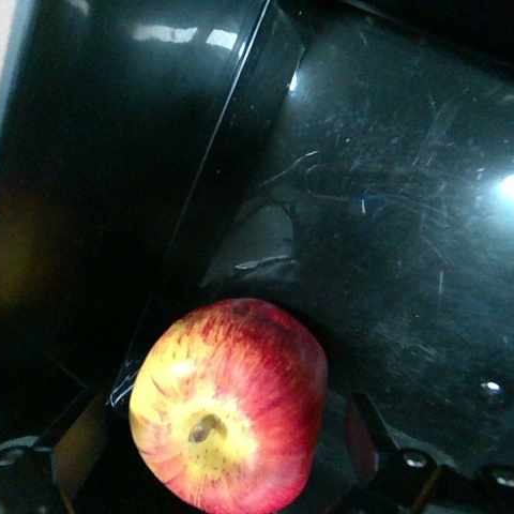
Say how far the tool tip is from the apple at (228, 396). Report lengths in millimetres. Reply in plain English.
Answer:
The Euclidean distance from the gripper fingertips to the apple at (228, 396) is 45 millimetres.
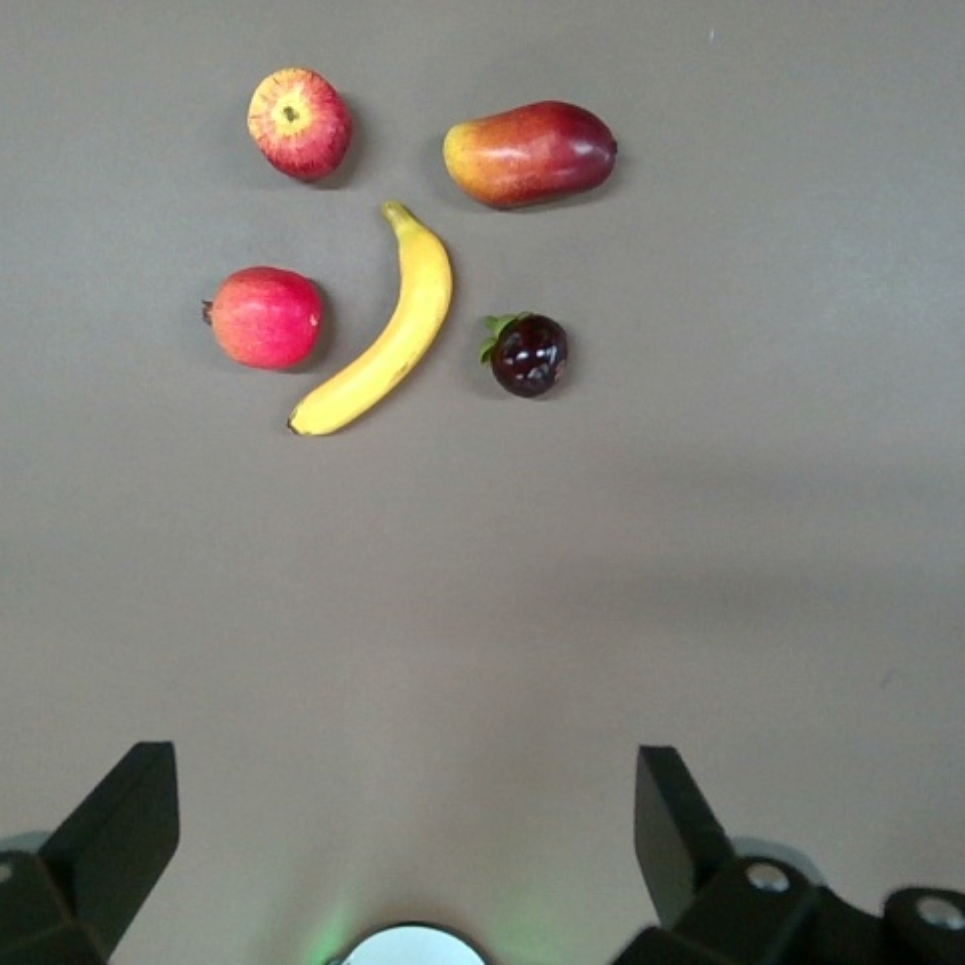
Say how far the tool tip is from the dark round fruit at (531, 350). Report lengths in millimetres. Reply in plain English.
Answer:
The Euclidean distance from the gripper fingertips to the dark round fruit at (531, 350) is 438 millimetres.
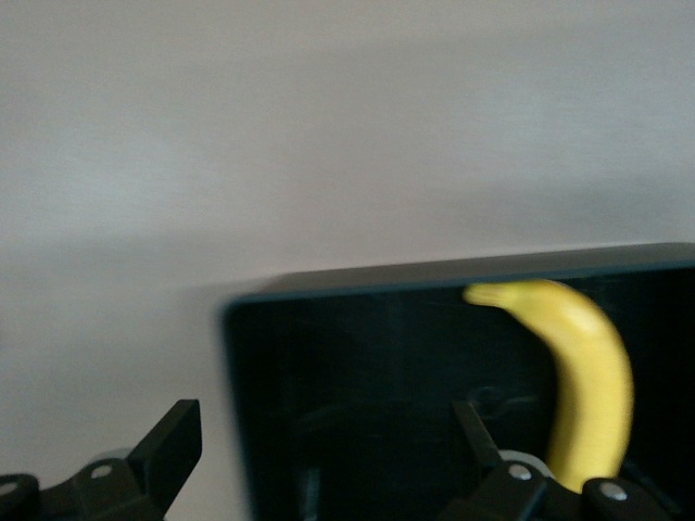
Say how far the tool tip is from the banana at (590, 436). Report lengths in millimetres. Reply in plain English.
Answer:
The Euclidean distance from the gripper fingertips to the banana at (590, 436) is 210 millimetres.
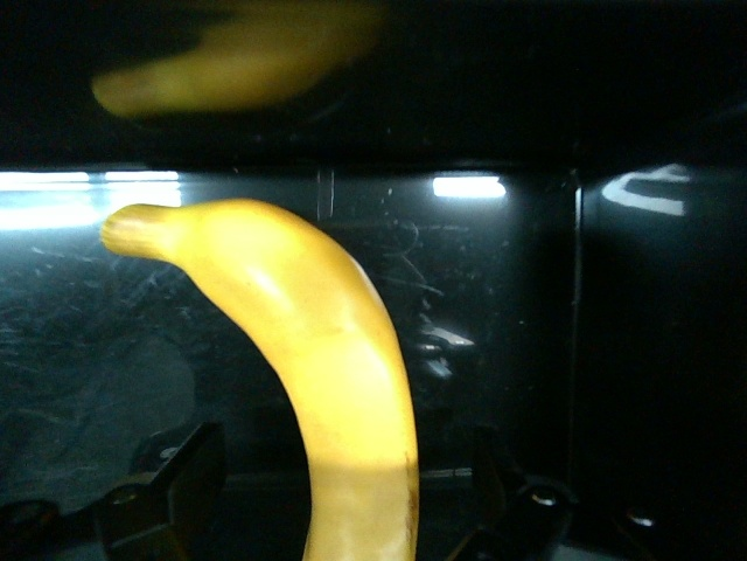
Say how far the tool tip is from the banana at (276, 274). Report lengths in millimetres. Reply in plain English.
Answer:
The Euclidean distance from the gripper fingertips to the banana at (276, 274) is 79 millimetres.
